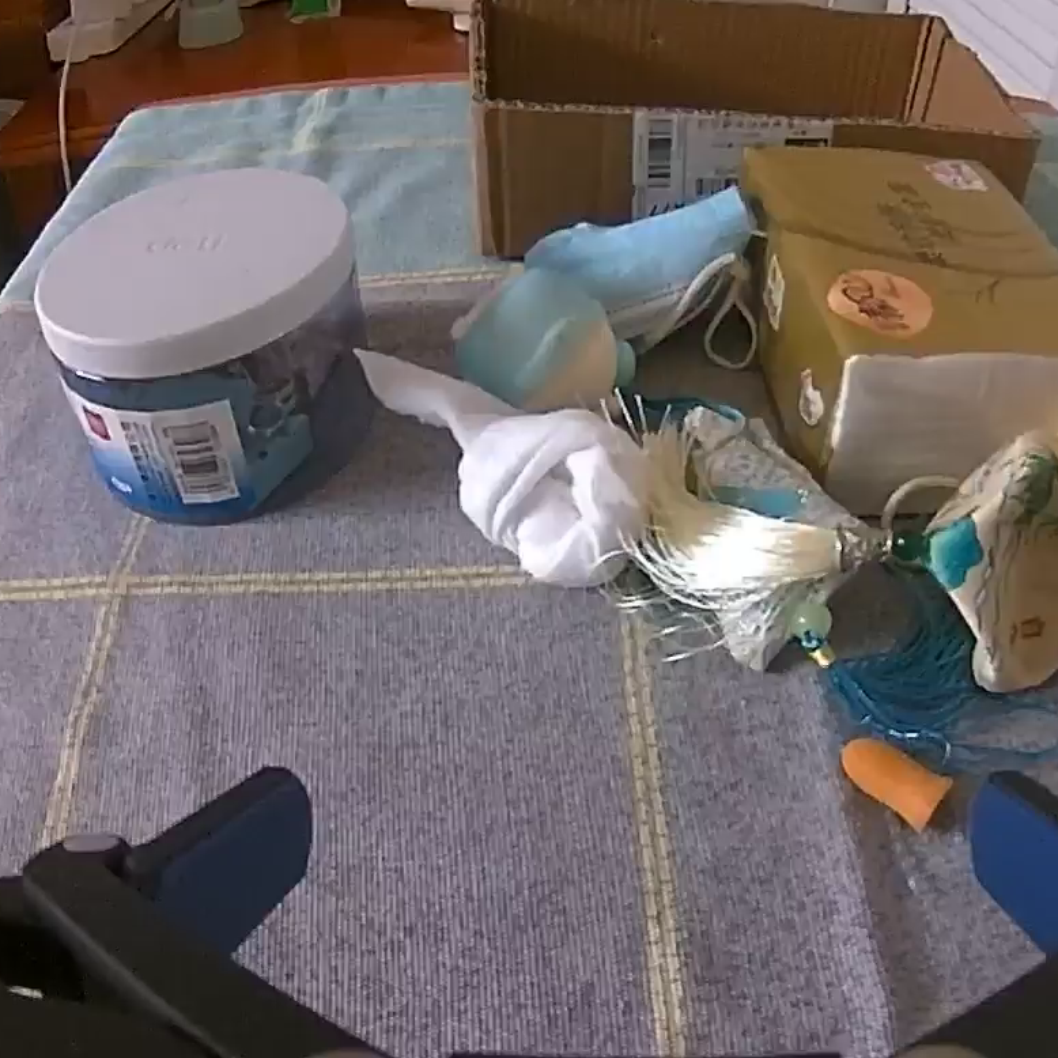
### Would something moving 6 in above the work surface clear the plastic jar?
Yes.

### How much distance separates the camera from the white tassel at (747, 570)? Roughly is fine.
10 in.

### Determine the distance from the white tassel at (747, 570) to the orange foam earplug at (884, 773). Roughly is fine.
2 in.

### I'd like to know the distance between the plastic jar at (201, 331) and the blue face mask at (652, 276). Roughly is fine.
6 in.

